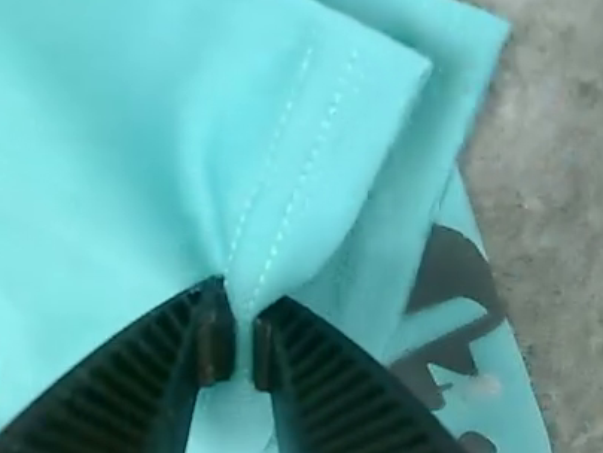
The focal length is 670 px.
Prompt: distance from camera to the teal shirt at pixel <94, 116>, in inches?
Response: about 5.1 inches

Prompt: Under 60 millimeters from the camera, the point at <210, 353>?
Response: no

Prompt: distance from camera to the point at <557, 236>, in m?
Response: about 0.169 meters

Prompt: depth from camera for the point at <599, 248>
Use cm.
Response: about 17.1 centimeters

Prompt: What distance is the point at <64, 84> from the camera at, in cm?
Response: about 12.7 centimeters

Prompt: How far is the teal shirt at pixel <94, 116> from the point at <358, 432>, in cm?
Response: about 7.8 centimeters

